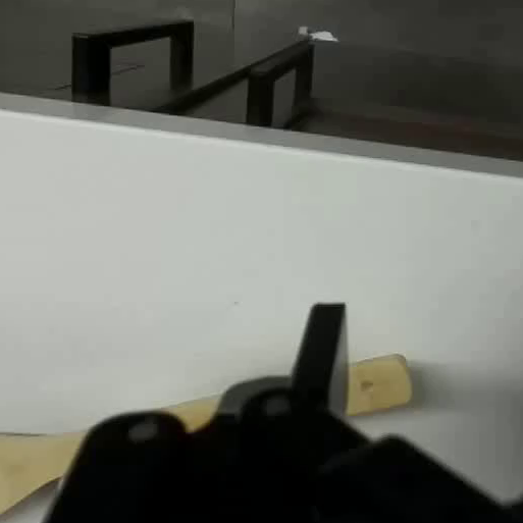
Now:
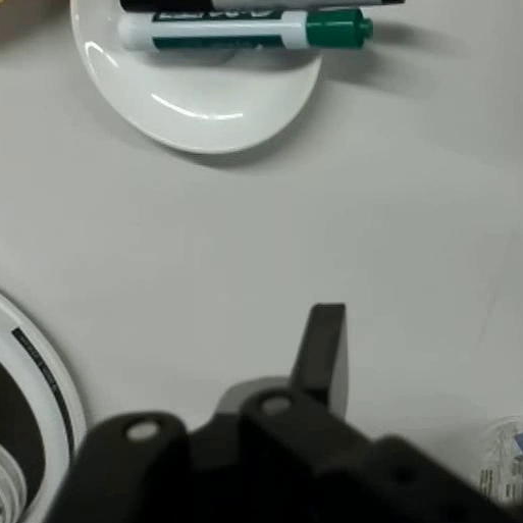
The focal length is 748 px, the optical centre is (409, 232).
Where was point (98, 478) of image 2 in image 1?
on the gripper
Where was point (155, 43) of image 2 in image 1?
out of view
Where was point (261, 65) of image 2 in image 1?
hidden
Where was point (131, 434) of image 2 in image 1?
on the gripper
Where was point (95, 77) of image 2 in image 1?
out of view
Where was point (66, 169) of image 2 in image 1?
out of view
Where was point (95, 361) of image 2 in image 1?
out of view
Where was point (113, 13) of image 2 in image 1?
hidden
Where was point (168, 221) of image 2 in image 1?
out of view
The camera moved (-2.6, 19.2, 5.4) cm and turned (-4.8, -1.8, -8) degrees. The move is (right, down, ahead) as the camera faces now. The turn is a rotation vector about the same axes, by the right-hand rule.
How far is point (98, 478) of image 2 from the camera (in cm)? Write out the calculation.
In image 1: it moves with the camera, so can't triangulate
Estimated depth ≈ 9.8 cm
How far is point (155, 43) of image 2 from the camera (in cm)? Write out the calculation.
In image 1: out of view, so can't triangulate
Estimated depth ≈ 35.4 cm
